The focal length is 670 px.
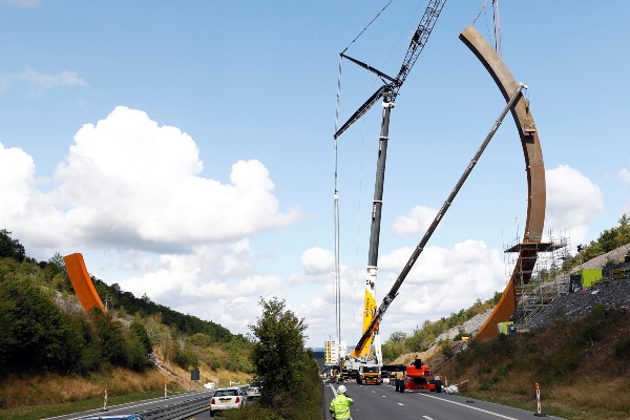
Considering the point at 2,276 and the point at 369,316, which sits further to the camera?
the point at 369,316

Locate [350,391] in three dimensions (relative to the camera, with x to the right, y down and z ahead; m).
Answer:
(2.65, 13.66, 50.78)

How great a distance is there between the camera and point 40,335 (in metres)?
47.1

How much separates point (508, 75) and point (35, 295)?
45253mm

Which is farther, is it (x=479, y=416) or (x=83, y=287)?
(x=83, y=287)

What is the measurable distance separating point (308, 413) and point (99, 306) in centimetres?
4515

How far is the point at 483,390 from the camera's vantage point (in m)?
48.8

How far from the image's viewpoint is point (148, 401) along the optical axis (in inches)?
2009

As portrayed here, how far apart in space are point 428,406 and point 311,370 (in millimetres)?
15858

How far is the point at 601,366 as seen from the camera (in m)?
38.5

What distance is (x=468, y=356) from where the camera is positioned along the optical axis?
61.9m

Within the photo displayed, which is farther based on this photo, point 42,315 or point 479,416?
point 42,315

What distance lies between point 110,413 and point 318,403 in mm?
12542

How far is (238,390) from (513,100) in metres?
40.8

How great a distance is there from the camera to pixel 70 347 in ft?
169

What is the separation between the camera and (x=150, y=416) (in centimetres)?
2527

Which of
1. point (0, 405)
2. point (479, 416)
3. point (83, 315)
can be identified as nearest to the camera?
point (479, 416)

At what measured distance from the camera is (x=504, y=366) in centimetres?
5069

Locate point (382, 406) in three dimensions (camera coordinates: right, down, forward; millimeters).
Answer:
(3458, 10053, 34375)

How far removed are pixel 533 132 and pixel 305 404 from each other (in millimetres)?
43727

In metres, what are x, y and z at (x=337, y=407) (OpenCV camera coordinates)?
(0.57, 4.98, 16.95)

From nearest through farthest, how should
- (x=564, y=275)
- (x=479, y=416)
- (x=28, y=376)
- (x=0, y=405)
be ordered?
1. (x=479, y=416)
2. (x=0, y=405)
3. (x=28, y=376)
4. (x=564, y=275)

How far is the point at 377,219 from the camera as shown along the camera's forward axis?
2968 inches
